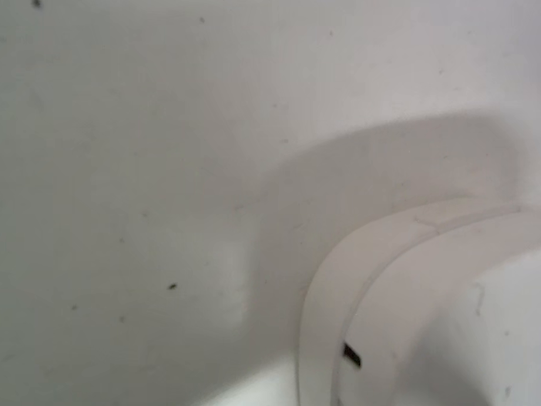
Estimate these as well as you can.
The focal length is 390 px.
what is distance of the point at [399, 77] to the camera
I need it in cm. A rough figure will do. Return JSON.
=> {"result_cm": 9}
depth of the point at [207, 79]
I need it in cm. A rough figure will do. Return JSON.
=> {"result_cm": 8}
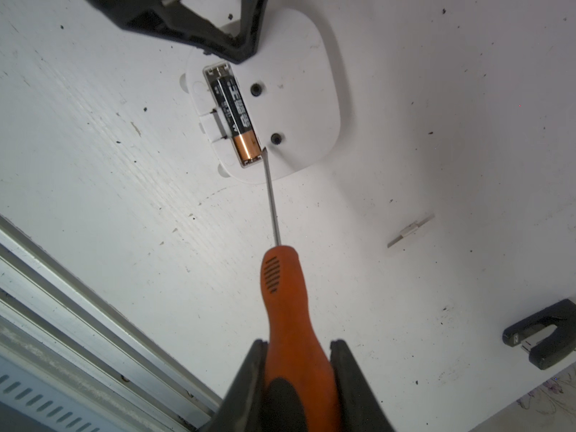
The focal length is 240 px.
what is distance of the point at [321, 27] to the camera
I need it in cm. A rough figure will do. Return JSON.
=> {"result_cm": 18}
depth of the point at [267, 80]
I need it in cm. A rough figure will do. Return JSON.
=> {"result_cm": 15}
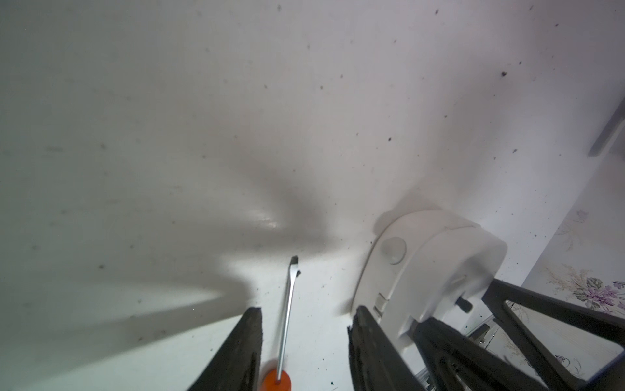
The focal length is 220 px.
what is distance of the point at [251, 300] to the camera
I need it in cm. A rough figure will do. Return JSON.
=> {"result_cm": 10}
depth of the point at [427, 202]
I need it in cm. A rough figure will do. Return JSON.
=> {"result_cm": 14}
